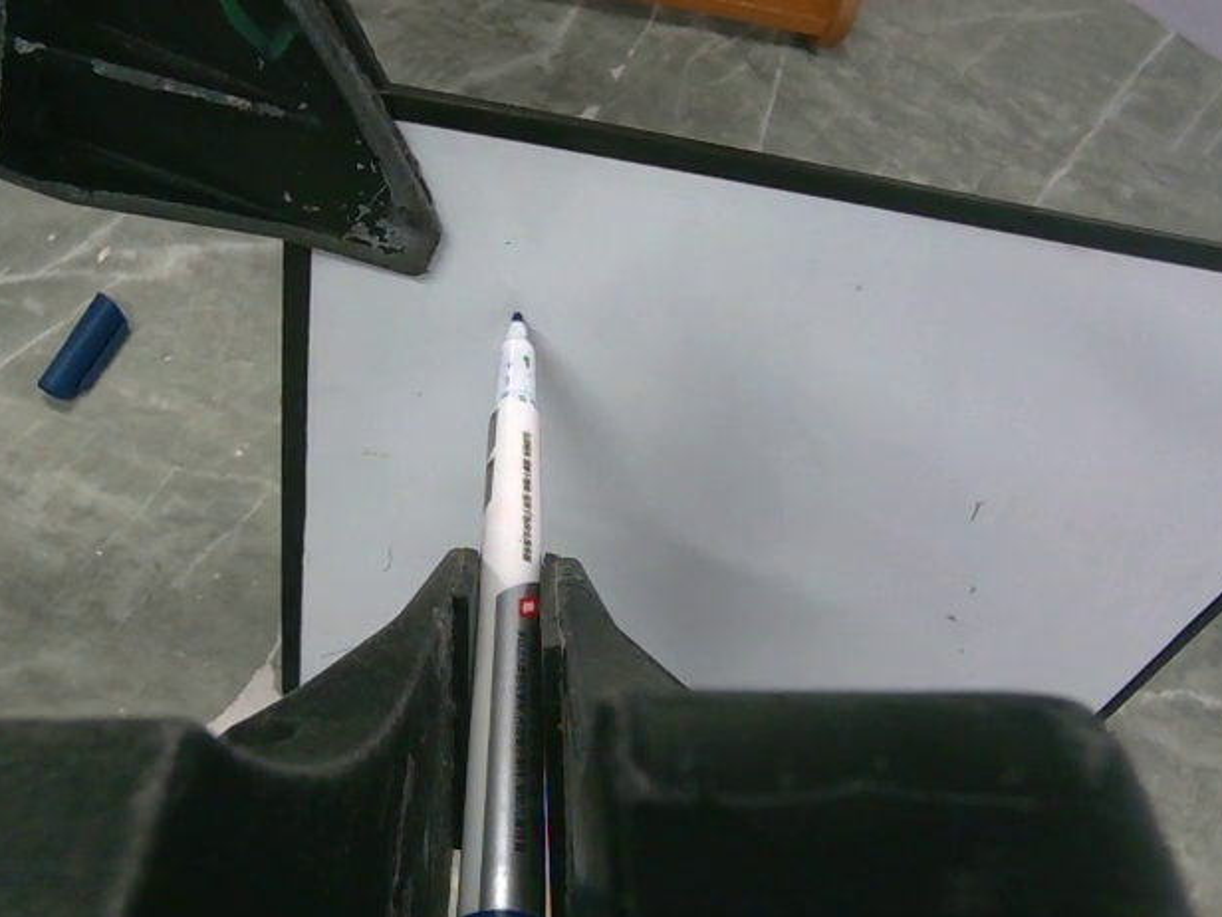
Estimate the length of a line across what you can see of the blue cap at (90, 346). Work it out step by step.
Physical span ≈ 4.0 cm
Opposite edges: (57, 397), (117, 307)
Span in the image = √((117 − 57)² + (397 − 307)²) = 108 px
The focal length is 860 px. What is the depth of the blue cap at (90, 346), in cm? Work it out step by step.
Distance from the camera = focal length × physical span ÷ span in the image = 860 × 4.0 ÷ 108 = 31.9 cm
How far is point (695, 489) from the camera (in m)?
0.24
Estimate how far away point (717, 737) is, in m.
0.04
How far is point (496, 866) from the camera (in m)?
0.10
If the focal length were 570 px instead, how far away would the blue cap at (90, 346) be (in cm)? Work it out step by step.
Distance from the camera = focal length × physical span ÷ span in the image = 570 × 4.0 ÷ 108 = 21.1 cm
